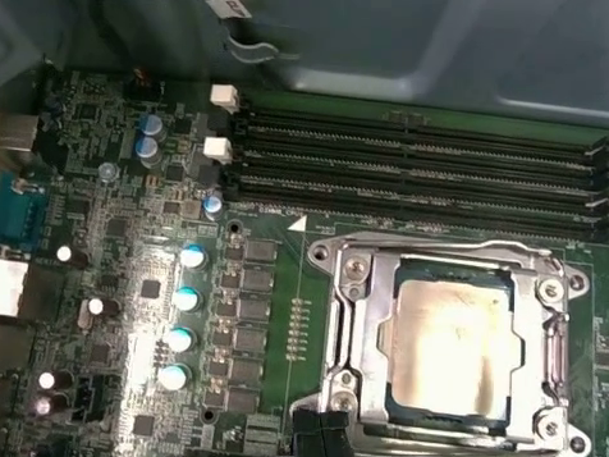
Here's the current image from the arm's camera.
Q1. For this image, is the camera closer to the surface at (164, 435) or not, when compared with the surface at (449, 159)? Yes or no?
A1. yes

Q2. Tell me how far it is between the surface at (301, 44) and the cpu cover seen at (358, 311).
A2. 0.095 m

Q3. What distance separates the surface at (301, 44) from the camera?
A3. 0.179 m

